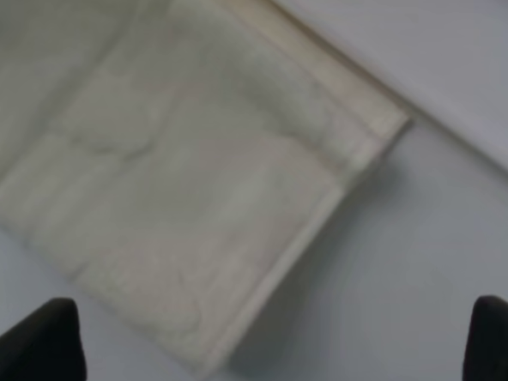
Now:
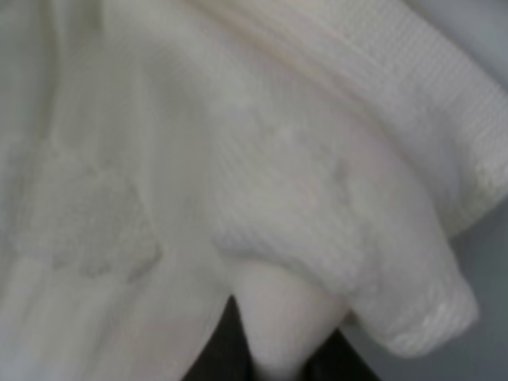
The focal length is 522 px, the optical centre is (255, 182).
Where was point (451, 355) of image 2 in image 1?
[301, 280]
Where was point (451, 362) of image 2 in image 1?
[300, 285]
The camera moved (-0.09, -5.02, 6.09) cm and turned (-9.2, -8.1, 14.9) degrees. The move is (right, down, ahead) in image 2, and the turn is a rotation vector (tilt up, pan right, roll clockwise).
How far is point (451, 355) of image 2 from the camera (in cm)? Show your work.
In image 1: (301, 280)
Lens distortion: small
Without the rotation = (301, 280) rotated by (9.2, 8.1, -14.9) degrees = (388, 172)
Shift in y = 172 - 355 = -183 px
Pixels from centre = 172 - 182 = -10 px
Depth = (focal length × move down - pixels from centre × move ahead) / shift = (522 × (-5.02) - (-10) × 6.09) / (-183) = (-2620.44 - (-60.9)) / (-183) = -2559.54 / (-183) = 14.0 cm
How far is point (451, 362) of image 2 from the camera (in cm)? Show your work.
In image 1: (300, 285)
Lens distortion: small
Without the rotation = (300, 285) rotated by (9.2, 8.1, -14.9) degrees = (388, 177)
Shift in y = 177 - 362 = -185 px
Pixels from centre = 177 - 182 = -5 px
Depth = (focal length × move down - pixels from centre × move ahead) / shift = (522 × (-5.02) - (-5) × 6.09) / (-185) = (-2620.44 - (-30.45)) / (-185) = -2589.99 / (-185) = 14.0 cm
